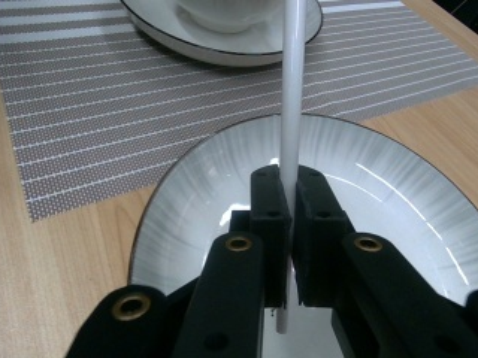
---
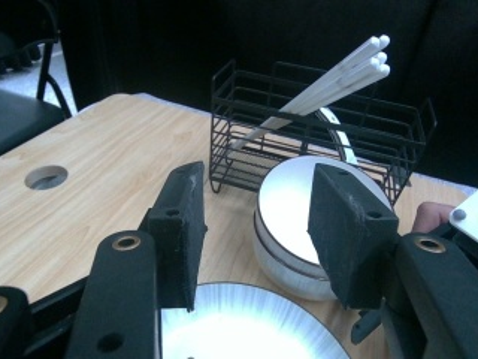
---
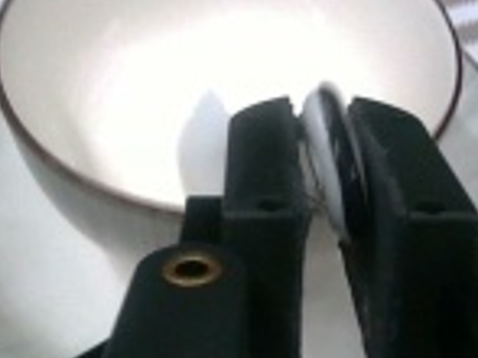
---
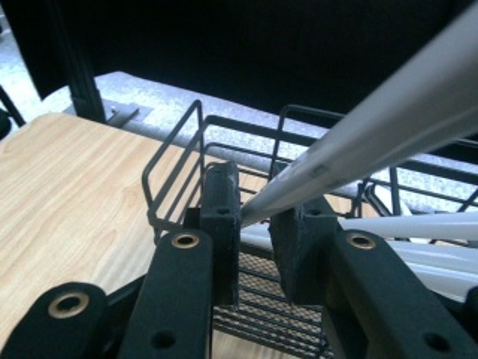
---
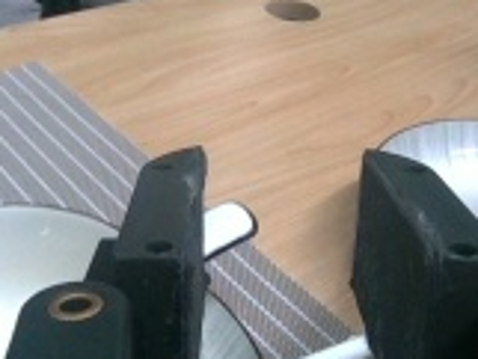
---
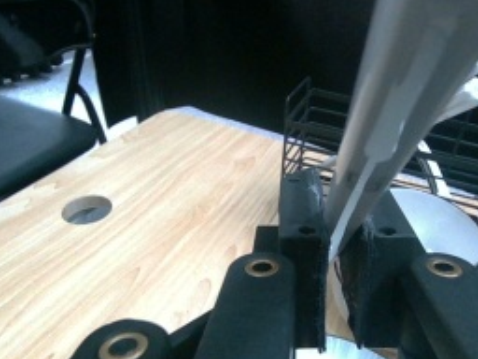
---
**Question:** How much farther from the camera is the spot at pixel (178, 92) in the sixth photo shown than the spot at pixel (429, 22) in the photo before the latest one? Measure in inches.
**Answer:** 42.3 in

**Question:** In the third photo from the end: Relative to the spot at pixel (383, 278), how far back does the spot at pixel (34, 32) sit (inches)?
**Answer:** 40.3 in

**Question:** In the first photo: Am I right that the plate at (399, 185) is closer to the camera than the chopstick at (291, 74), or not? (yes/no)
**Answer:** no

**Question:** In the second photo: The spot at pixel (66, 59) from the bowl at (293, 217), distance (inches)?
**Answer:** 54.9 in

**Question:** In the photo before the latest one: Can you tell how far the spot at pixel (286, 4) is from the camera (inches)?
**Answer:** 23.5 in

